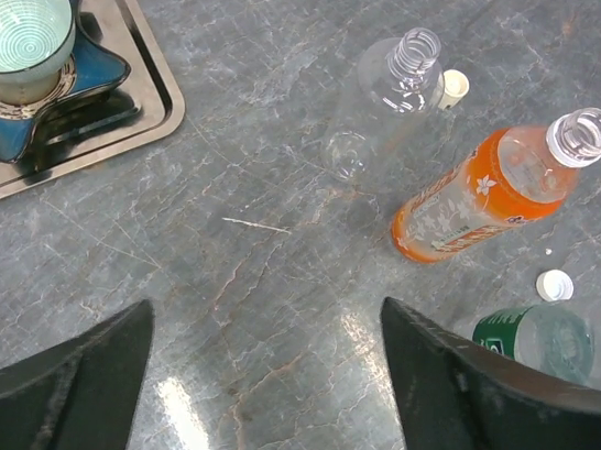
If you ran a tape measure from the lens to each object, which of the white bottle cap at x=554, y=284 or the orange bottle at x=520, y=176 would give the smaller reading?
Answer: the orange bottle
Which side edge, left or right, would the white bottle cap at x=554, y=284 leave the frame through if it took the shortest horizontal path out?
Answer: right
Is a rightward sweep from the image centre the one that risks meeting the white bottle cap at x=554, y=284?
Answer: yes
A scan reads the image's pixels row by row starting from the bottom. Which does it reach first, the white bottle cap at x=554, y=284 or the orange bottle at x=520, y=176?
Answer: the white bottle cap
